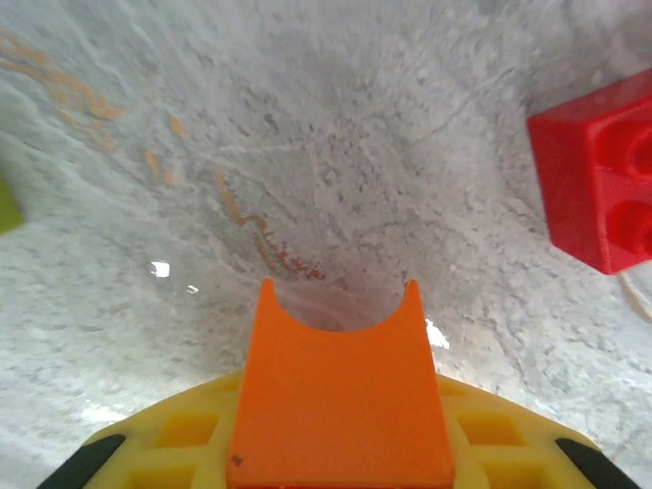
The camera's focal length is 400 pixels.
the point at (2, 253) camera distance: 0.09 m.
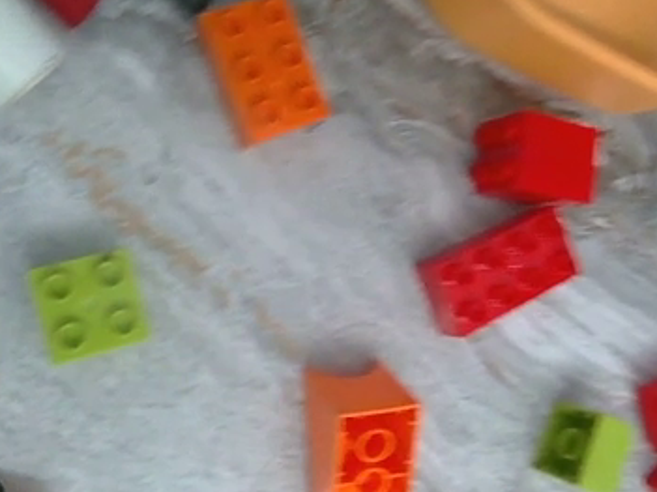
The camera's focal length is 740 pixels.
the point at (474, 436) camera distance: 0.31 m.
